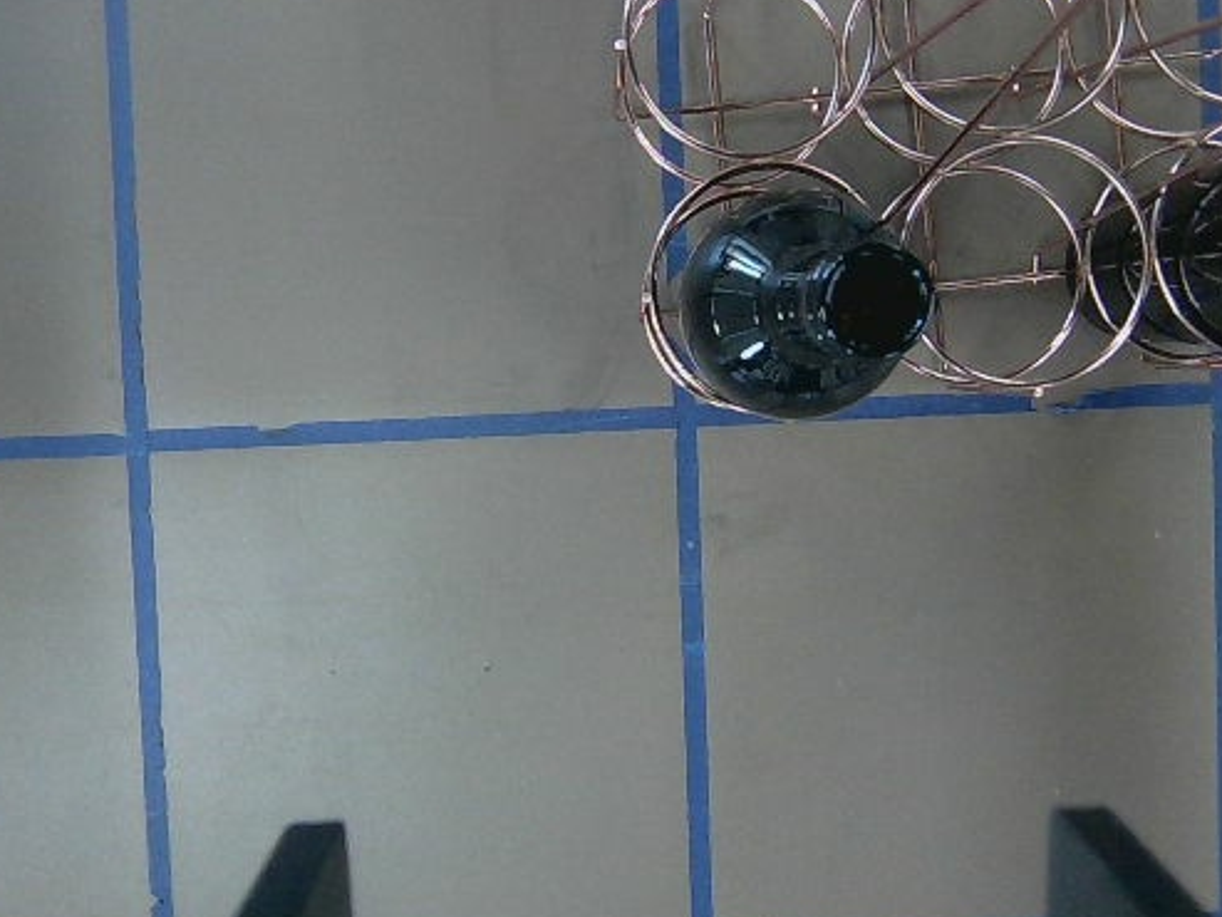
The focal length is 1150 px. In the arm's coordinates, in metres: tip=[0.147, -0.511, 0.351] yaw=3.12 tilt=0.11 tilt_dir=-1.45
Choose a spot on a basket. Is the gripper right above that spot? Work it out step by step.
Basket: at (972, 50)
Going straight down, the gripper lands at: (650, 564)
Offset right in the picture ≈ 0.146 m
Offset up in the picture ≈ 0.223 m
Picture right, in the arm's axes = (cos(yaw), sin(yaw)) = (cos(3.12), sin(3.12)) = (-1.000, 0.022)
Picture up, in the arm's axes = (-sin(yaw), cos(yaw)) = (-0.022, -1.000)
Move = offset right × picture right + offset up × picture up = 0.146 × (-1.000, 0.022) + 0.223 × (-0.022, -1.000) = (-0.151, -0.220) m
Target = tip + move = (0.147, -0.511) + (-0.151, -0.220) = (-0.004, -0.731) m
Distance to move = √((-0.151)² + (-0.220)²) = 0.267 m
Lined up (within 0.02 m)? 0.267 ≥ 0.02, so no
